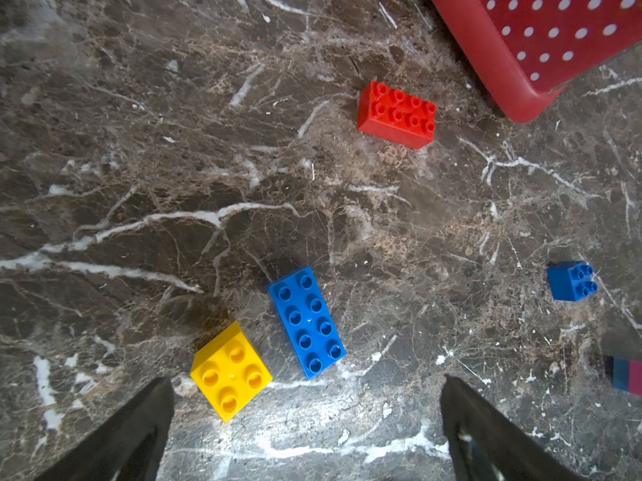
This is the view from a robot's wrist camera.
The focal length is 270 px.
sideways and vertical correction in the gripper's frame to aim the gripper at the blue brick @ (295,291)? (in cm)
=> To center the blue brick @ (295,291) on the tool axis, the gripper moves 0.8 cm to the left and 2.1 cm down.
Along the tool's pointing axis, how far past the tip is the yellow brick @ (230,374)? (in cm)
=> Roughly 3.6 cm ahead of the tips.
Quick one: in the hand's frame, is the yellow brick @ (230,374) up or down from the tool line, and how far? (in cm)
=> In gripper coordinates, the vertical correction needed to align with the yellow brick @ (230,374) is 3.6 cm down.
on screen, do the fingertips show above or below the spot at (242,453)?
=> In the picture, the fingertips are above the spot at (242,453).
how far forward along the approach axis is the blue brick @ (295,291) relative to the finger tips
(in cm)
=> 8.3 cm from the fingertips.
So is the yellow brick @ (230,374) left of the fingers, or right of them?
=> That's left.
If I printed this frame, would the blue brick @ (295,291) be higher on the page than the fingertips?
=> Yes.
